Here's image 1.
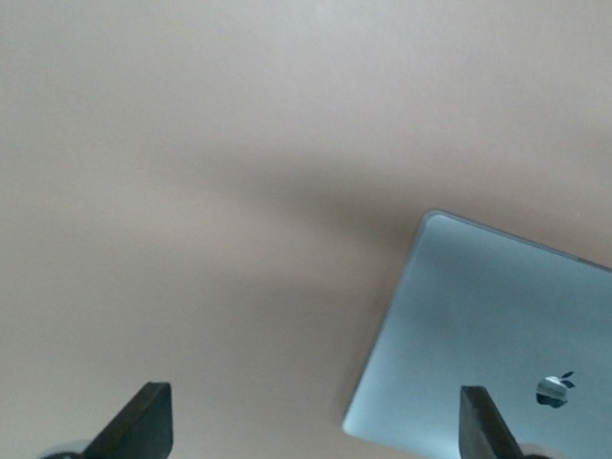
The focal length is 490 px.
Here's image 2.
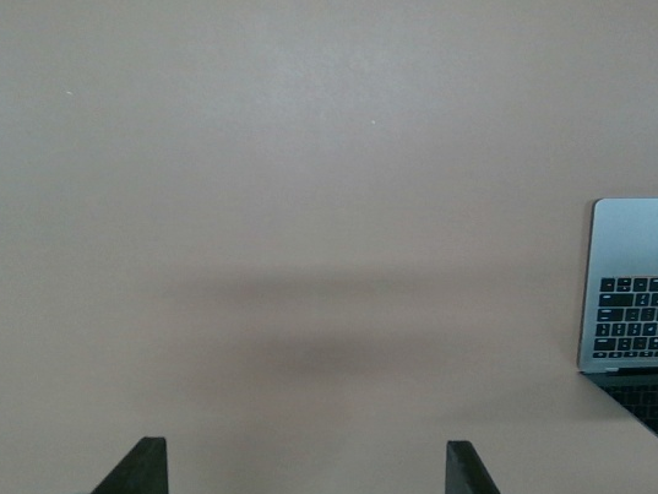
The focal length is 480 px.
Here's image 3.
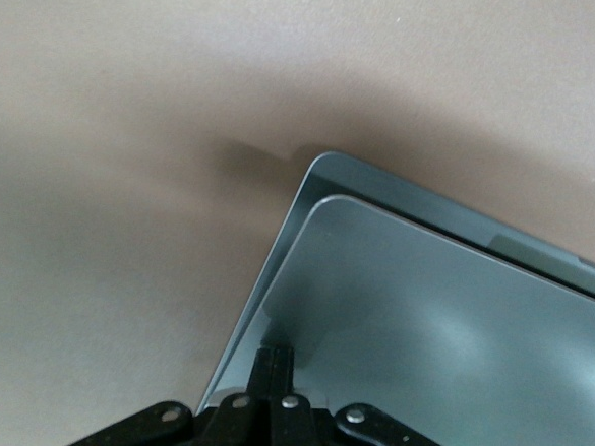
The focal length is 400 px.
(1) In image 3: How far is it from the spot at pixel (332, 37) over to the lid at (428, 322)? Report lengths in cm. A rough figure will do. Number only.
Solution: 12
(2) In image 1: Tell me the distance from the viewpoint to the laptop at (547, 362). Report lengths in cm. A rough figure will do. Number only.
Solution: 39
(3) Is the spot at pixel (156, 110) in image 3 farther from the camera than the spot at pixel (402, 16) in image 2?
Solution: no
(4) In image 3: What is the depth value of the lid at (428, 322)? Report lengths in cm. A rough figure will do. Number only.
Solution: 17
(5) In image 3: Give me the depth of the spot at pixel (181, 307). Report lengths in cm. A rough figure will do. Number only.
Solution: 18
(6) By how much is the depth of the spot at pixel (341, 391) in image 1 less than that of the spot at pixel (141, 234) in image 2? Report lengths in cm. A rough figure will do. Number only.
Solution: 12
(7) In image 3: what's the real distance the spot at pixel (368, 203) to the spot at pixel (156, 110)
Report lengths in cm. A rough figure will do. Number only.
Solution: 9
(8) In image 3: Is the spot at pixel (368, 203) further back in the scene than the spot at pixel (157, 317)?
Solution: no
